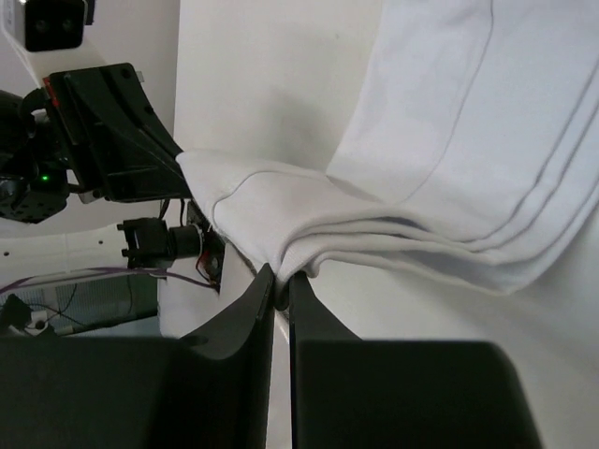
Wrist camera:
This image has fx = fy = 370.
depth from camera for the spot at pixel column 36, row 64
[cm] approximately 25.9 cm
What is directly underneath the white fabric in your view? A white tabletop.
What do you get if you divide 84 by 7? 84 divided by 7 is 12.
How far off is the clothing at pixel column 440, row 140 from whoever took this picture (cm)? approximately 25.4 cm
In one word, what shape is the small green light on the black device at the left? Round
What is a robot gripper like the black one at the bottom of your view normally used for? It is normally used for grasping and holding objects.
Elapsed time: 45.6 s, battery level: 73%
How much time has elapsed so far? 45.6 seconds have elapsed.
